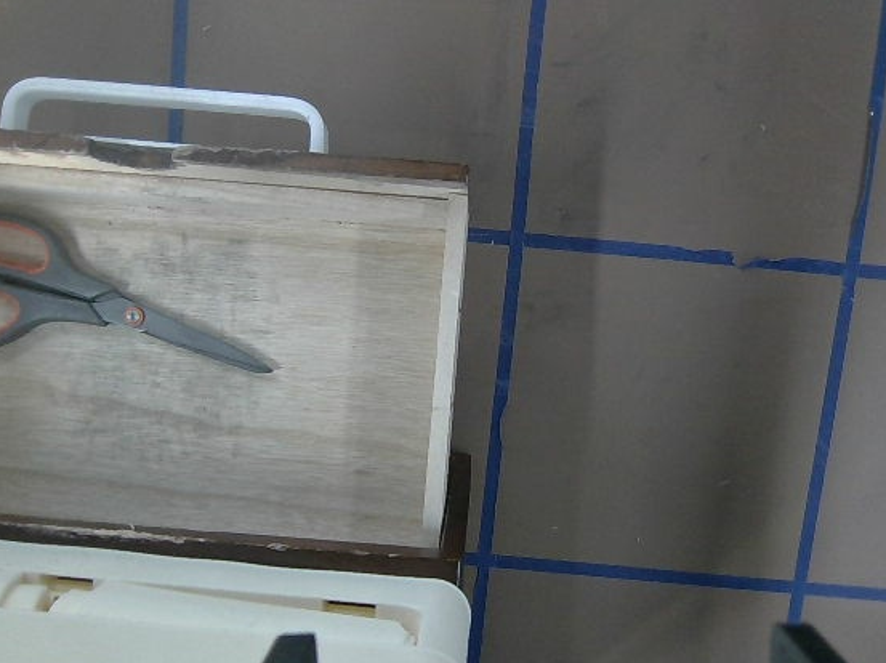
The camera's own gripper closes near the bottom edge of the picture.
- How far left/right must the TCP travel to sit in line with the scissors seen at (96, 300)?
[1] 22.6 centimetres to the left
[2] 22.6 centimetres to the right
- 1
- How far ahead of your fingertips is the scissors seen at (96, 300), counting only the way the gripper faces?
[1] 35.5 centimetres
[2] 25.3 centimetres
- 2
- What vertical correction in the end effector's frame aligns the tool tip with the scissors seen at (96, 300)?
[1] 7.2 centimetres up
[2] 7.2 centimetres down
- 1
